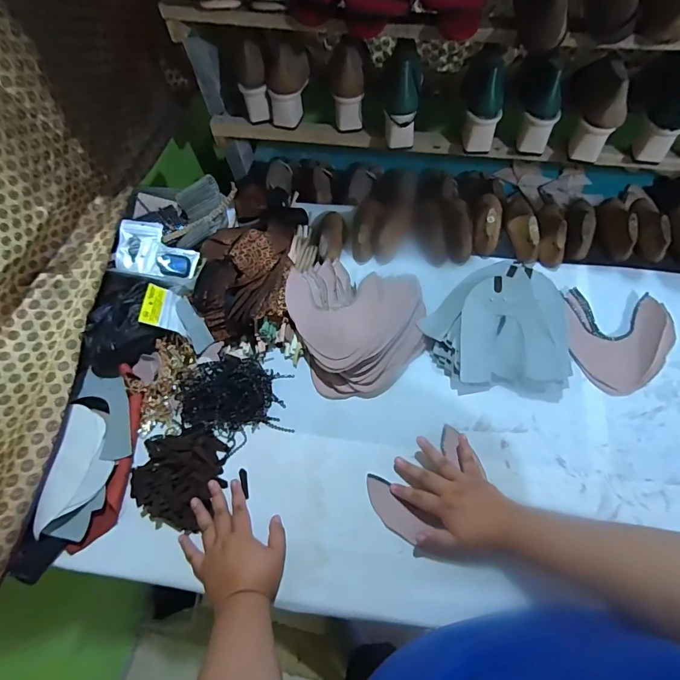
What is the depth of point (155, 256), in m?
0.741
